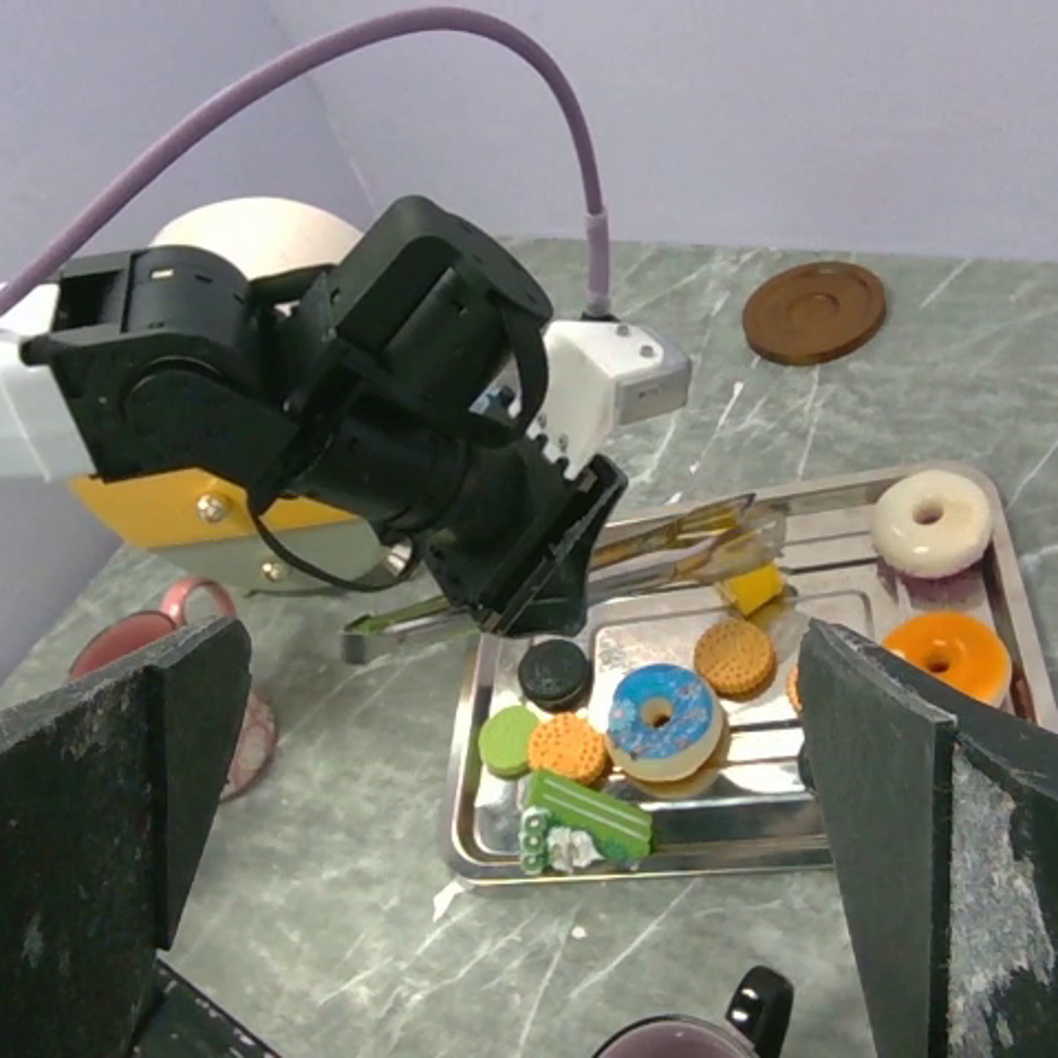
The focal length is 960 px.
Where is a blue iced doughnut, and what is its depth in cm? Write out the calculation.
Position in the image: (666, 726)
Opposite edges: (620, 682), (703, 764)
Apparent size = sqrt((703 - 620)^2 + (764 - 682)^2) = 117 px
Physical size: about 6.7 cm
Distance = focal length * physical size / apparent size = 960 * 6.7 / 117 = 55.0 cm
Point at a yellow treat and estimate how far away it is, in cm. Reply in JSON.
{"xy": [750, 589], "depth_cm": 59.5}
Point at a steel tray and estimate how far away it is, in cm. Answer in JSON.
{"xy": [743, 827], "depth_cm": 52.1}
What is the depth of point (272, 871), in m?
0.610
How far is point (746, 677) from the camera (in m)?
0.565
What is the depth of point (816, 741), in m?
0.138
